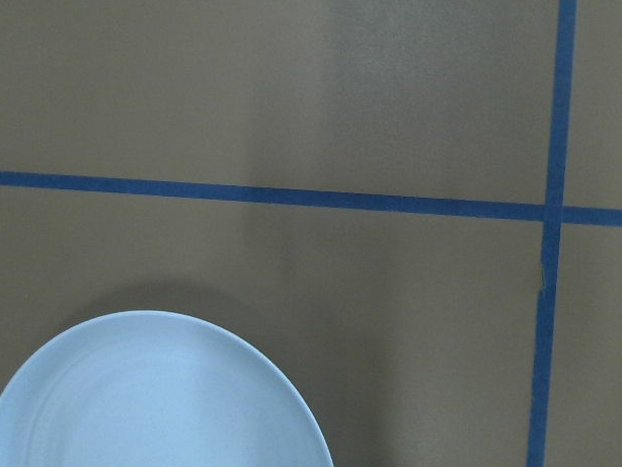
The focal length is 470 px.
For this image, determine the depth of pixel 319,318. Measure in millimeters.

Approximately 294 mm

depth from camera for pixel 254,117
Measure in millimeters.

Approximately 302 mm

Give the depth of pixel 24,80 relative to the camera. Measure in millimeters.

Approximately 325 mm

